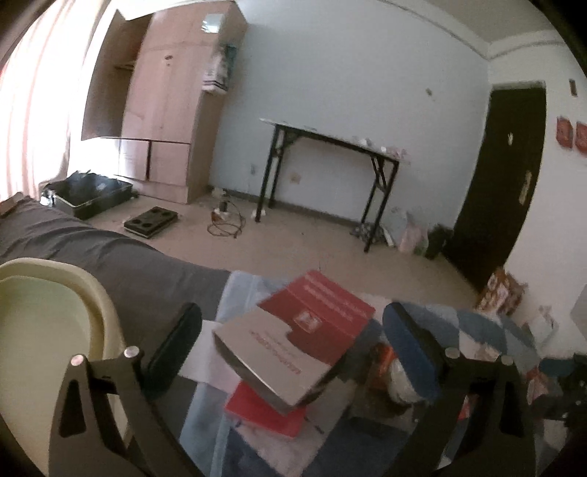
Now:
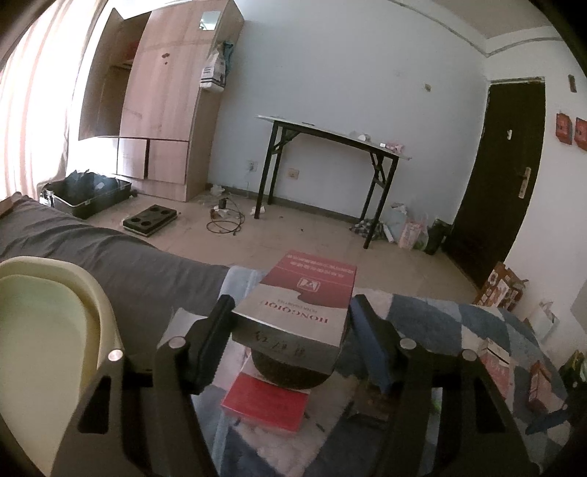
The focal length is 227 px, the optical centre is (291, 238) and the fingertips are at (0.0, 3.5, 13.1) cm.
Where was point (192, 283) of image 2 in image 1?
[194, 288]
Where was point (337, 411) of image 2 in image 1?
[336, 415]
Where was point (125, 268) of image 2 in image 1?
[128, 271]
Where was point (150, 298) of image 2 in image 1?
[154, 301]
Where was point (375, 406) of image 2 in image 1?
[373, 410]
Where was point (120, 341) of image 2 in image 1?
[124, 342]
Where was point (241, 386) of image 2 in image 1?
[244, 390]
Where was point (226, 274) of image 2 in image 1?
[228, 279]
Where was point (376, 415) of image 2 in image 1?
[373, 418]
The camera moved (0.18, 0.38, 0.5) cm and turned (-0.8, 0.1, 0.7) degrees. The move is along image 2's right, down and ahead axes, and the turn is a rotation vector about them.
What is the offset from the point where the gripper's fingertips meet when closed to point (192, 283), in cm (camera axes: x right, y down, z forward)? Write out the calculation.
In image 1: (194, 288)
Lens distortion: small
Without the rotation = (194, 288) rotated by (0.8, -0.1, -0.7) degrees = (194, 286)
Parallax in y = 286 - 283 = 3 px, too small to triangulate
Depth ≈ 25.6 cm
Right of the camera ≈ -12.2 cm
Down from the camera ≈ 5.5 cm
Offset = (right, down, depth) - fingertips = (-12.2, 5.5, 25.6) - (0.0, 3.5, 13.1) = (-12.2, 2.0, 12.5) cm
Is that point where the fingertips would close? no
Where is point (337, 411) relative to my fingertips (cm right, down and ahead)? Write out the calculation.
In image 1: (336, 415)
Lens distortion: too large to triangulate
Depth ≈ 15.2 cm
Right of the camera ≈ 4.1 cm
Down from the camera ≈ 15.1 cm
Offset = (right, down, depth) - fingertips = (4.1, 15.1, 15.2) - (0.0, 3.5, 13.1) = (4.1, 11.6, 2.1) cm
Is that point where the fingertips would close? no
